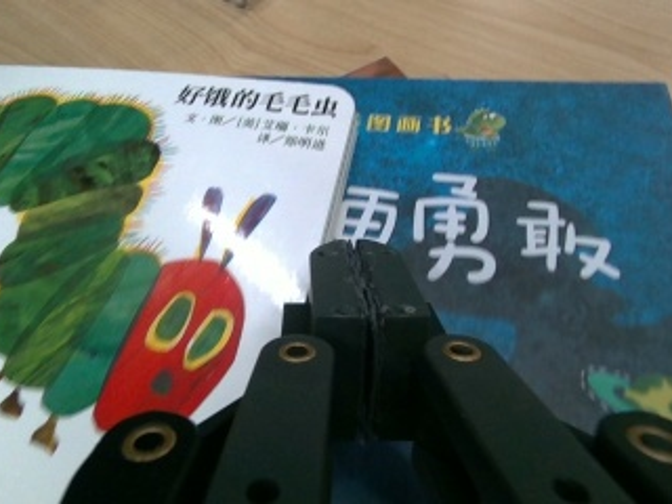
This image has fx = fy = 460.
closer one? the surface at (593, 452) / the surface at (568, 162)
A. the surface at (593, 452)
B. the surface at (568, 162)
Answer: A
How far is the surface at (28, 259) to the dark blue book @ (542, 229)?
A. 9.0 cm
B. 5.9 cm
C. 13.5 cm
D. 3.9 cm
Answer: C
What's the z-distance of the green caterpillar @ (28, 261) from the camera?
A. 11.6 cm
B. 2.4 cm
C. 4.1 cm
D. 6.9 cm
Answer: A
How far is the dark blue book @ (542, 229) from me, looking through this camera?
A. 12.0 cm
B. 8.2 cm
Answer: A
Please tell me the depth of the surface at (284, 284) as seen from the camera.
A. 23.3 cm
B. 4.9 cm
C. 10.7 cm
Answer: C
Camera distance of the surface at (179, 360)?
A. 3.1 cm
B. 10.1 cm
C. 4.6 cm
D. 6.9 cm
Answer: B
